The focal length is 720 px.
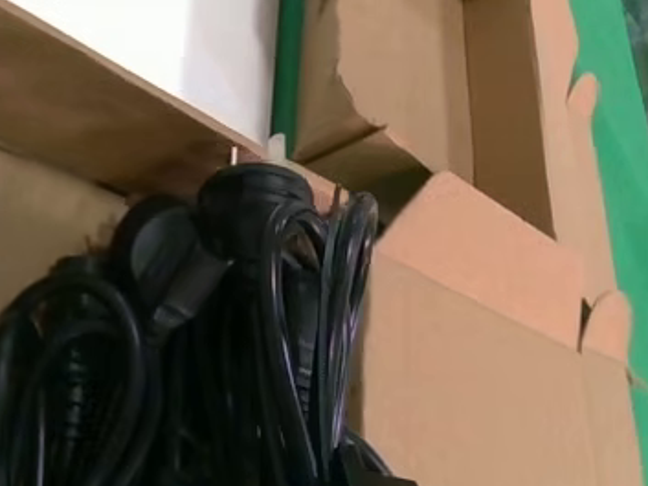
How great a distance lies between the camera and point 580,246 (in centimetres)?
50.0

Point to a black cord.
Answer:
(274,318)

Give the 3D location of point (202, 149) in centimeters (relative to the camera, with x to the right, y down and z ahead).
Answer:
(-4.4, -3.4, 25.4)

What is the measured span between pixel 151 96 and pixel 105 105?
0.62 inches

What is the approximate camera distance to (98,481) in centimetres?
20.2

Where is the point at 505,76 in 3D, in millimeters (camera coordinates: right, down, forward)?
(127, -118, 516)

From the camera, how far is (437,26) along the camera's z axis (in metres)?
0.52

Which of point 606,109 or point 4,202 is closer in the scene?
point 4,202

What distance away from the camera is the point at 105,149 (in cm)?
24.7

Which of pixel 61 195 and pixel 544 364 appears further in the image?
pixel 544 364

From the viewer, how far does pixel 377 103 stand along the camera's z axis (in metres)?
0.43

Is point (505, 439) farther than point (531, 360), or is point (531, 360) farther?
point (531, 360)

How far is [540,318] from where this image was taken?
1.279 feet

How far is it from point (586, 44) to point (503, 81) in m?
0.32

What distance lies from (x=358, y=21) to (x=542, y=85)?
5.86 inches

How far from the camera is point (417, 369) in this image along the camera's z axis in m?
0.31

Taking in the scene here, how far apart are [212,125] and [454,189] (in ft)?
0.44

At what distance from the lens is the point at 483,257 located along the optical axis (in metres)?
0.35
